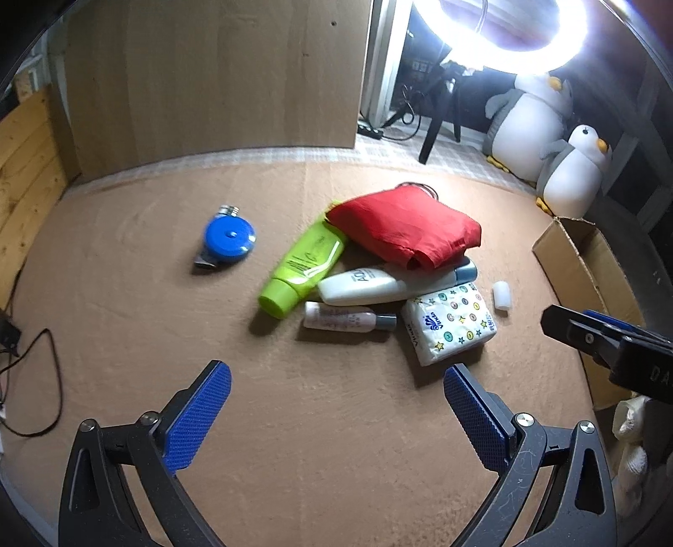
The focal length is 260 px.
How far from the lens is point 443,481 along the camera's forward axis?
0.145 metres

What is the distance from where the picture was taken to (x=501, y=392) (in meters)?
0.186

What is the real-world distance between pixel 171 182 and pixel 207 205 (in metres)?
0.099

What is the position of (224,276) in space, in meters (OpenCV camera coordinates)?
(-0.104, -0.010, 0.222)

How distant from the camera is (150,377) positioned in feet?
0.538

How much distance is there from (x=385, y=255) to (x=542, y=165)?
43.4 cm

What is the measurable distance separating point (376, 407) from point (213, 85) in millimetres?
443

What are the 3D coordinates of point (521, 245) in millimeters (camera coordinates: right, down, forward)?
(254, -58, 292)

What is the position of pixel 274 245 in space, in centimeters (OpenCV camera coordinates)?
(-6.2, -4.1, 24.6)

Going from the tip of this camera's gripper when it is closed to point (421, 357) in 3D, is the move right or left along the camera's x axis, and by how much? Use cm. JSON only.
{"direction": "right", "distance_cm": 6.4}

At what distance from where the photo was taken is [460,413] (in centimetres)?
8.8

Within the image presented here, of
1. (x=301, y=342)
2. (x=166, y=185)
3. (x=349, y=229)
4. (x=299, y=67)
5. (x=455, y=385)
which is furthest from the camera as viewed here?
(x=166, y=185)

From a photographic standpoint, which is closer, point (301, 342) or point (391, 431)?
point (391, 431)

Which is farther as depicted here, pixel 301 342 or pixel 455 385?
pixel 301 342

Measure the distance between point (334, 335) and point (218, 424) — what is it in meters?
0.115

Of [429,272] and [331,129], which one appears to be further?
[331,129]

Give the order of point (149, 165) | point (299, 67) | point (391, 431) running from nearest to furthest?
point (391, 431), point (299, 67), point (149, 165)

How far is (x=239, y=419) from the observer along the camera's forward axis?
161mm

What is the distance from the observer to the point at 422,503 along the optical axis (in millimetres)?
136

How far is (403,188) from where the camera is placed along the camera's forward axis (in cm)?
23.9

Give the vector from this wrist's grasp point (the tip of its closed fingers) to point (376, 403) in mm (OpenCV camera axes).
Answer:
(29, 52, 47)

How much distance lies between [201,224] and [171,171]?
0.164 metres

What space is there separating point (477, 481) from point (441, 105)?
18.96 inches

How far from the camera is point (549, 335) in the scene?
11.3cm

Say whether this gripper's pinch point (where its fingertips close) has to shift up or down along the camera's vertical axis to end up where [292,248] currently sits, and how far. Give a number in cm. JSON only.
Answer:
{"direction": "up", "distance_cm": 6.9}

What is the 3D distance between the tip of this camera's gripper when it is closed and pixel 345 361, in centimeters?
6.7

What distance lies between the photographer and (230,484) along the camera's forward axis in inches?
5.23
